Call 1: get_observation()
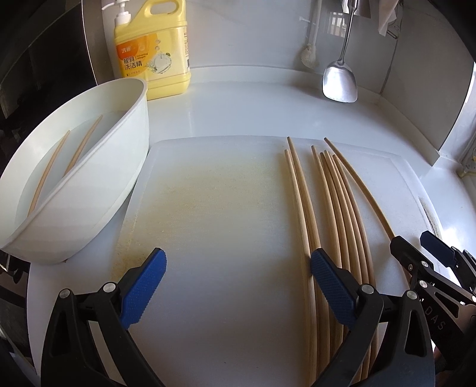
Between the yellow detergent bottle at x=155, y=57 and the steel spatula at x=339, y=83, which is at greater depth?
The steel spatula
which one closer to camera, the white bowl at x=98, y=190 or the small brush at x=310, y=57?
The white bowl
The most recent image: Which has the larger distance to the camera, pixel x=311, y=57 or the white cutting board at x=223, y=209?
Pixel x=311, y=57
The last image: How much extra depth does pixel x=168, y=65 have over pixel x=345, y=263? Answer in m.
0.13 metres
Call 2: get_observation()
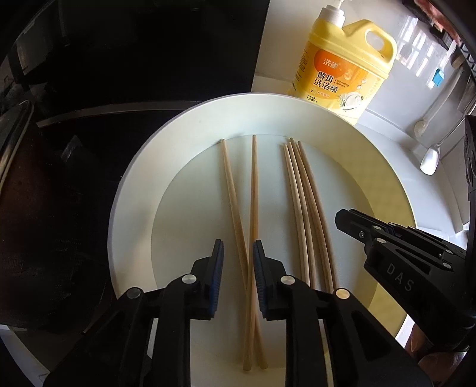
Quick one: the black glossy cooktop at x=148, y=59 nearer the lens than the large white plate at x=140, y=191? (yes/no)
No
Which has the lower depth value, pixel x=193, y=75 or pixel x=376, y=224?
Pixel x=376, y=224
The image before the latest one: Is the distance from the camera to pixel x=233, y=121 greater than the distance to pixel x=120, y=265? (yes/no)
Yes
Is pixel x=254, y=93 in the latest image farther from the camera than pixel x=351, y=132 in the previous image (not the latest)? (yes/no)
No
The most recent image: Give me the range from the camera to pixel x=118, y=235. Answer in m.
0.10 metres
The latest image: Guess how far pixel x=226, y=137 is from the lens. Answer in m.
0.20 metres
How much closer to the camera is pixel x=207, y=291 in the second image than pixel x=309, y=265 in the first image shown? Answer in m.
0.04 metres
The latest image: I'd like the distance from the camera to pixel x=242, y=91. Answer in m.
0.24 metres
